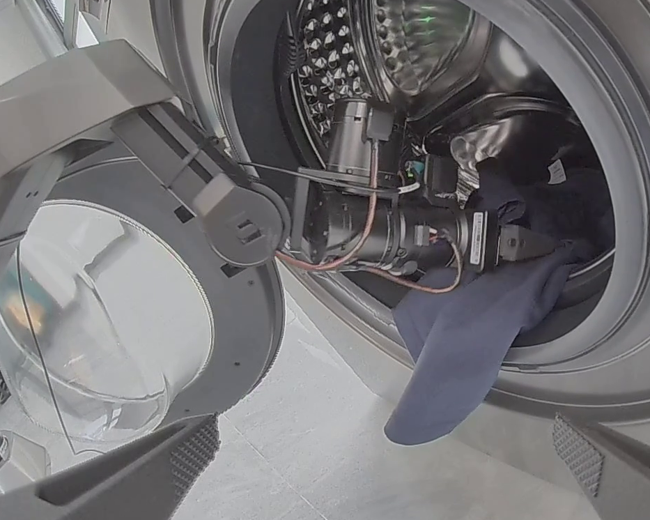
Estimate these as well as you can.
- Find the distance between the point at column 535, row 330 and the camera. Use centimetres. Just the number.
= 23.3
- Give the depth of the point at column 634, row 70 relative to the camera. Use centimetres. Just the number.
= 7.7
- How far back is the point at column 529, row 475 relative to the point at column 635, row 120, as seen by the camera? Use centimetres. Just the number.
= 33.2
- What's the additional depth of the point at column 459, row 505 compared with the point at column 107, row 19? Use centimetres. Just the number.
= 14.3
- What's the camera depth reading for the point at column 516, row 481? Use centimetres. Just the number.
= 42.3
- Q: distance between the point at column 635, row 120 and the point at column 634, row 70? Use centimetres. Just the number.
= 1.7
